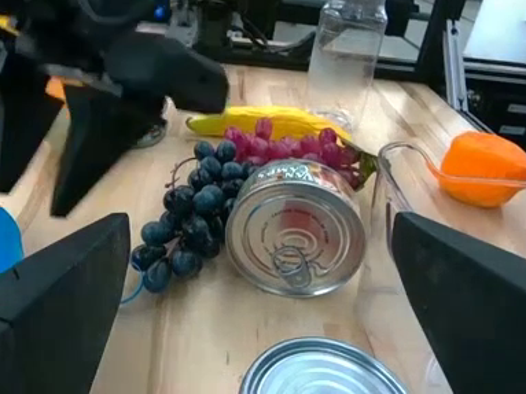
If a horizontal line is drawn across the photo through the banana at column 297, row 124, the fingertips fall below it.
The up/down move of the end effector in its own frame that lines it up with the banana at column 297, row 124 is 3.0 inches down.
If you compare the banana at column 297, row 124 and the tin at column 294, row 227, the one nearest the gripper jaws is the tin.
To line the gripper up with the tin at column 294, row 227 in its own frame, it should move 1.3 inches right and 3.1 inches down.
